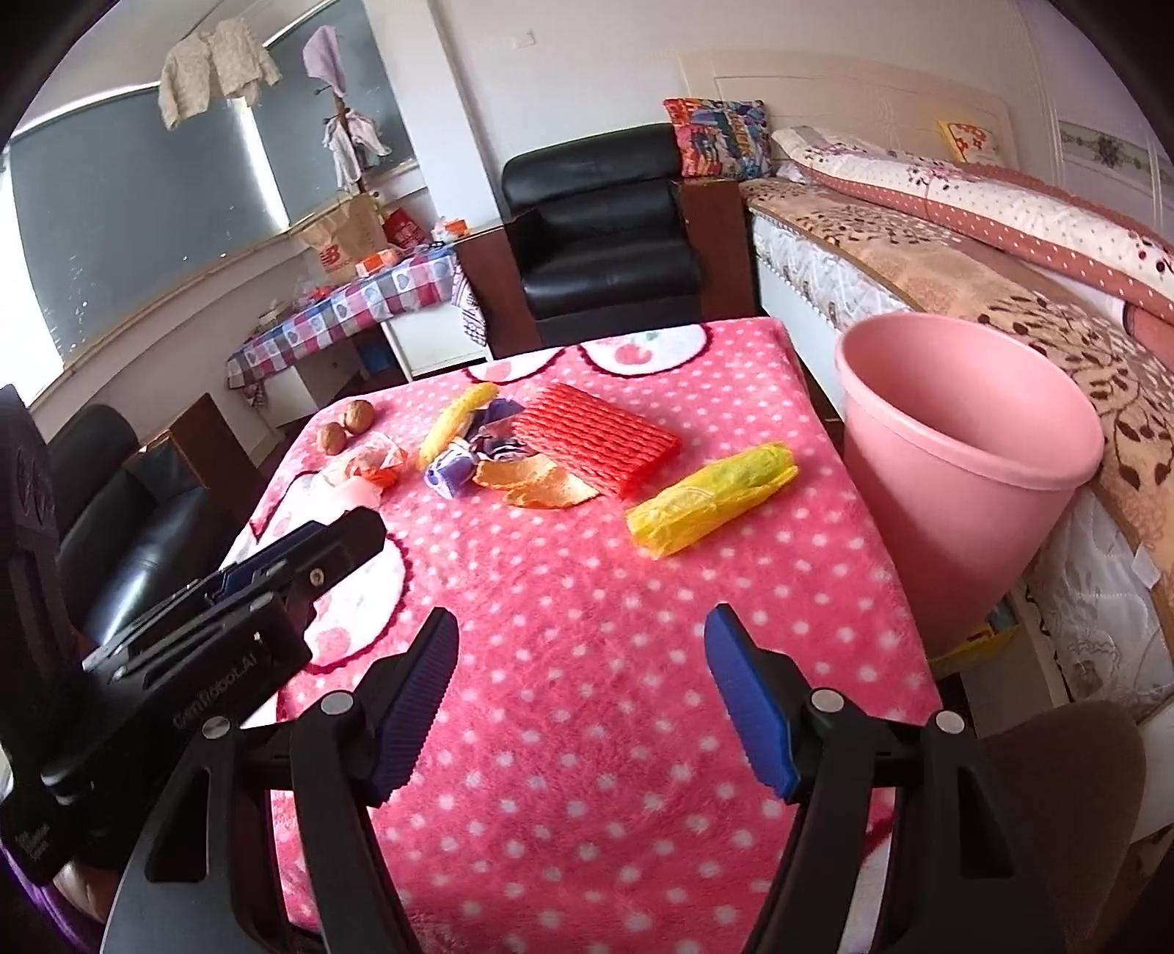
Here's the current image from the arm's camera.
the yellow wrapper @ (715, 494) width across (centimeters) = 3
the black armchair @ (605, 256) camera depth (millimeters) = 1301
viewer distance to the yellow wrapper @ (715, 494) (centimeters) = 22
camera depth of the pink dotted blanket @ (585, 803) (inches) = 6
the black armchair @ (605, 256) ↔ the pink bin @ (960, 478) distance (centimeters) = 136
